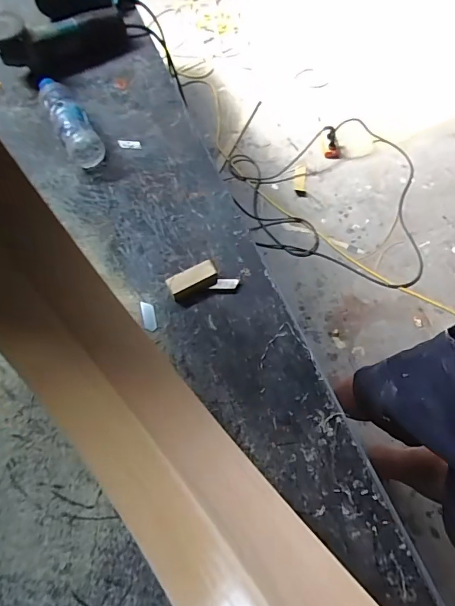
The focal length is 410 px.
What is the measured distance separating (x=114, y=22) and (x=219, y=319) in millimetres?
678

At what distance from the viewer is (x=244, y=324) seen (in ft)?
2.054

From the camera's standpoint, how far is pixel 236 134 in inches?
69.84

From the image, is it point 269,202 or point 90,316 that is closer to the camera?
point 90,316

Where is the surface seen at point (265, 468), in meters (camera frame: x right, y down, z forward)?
(0.051, 0.220, 0.542)

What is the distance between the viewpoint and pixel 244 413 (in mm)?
573

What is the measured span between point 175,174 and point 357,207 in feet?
3.602

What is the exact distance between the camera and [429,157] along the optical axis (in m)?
1.753

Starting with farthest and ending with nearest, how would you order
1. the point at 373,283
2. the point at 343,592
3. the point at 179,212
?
1. the point at 373,283
2. the point at 179,212
3. the point at 343,592

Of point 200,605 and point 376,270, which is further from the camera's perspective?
point 376,270

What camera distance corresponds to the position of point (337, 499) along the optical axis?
0.524m

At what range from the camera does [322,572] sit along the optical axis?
1.345 feet

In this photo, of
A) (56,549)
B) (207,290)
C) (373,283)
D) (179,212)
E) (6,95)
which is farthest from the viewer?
(373,283)

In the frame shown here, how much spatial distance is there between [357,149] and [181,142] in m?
1.236

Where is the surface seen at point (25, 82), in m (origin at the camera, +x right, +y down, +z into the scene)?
(-0.401, -0.437, 0.811)

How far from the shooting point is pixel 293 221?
5.258 feet

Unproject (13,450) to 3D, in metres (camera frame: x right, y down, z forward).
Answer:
(-0.288, 0.200, 0.551)

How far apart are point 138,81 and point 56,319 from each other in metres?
0.561

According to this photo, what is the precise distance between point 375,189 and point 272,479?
4.733 ft

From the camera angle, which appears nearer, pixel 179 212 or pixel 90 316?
pixel 90 316

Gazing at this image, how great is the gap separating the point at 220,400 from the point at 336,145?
4.881 feet

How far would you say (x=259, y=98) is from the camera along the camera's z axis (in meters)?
1.851

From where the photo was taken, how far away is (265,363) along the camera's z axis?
602 millimetres
